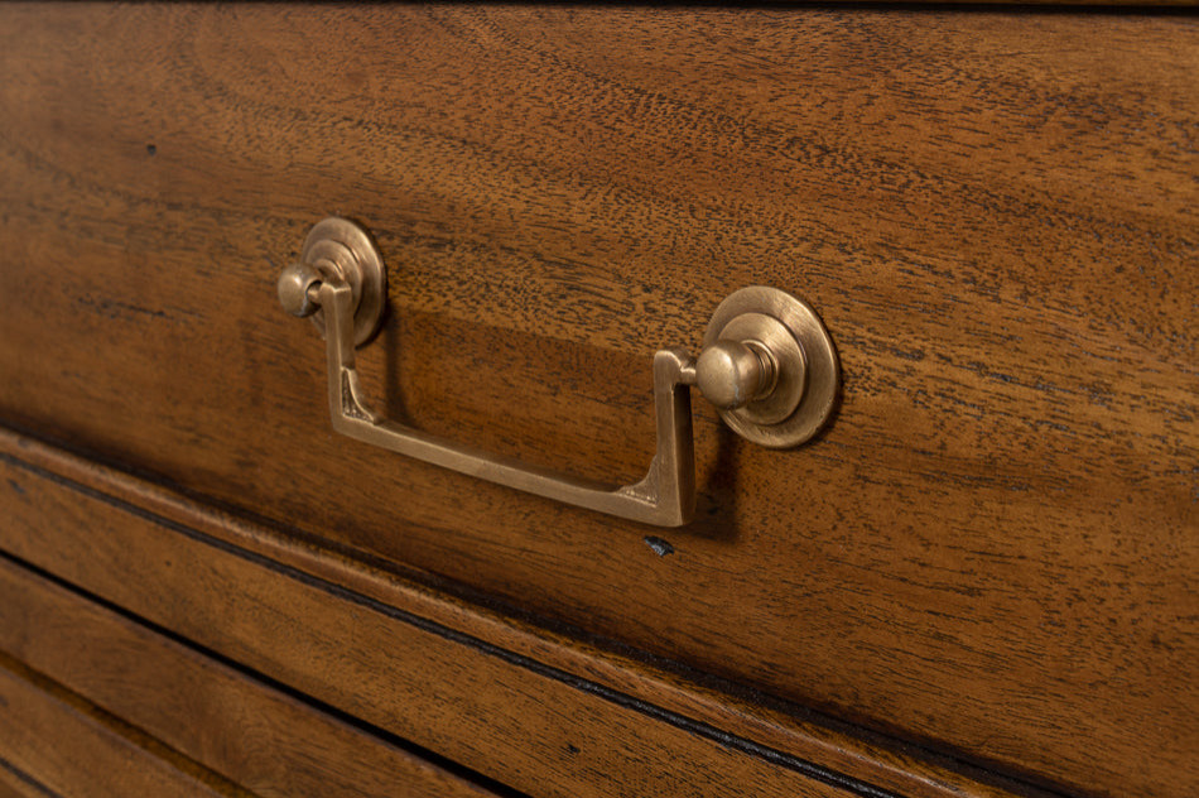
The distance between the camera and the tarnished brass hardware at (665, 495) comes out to 11.9 in.
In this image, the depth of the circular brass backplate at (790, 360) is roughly 11.6 in.
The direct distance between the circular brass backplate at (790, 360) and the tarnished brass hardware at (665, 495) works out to 1.4 in.
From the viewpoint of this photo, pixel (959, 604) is 11.3 in away.
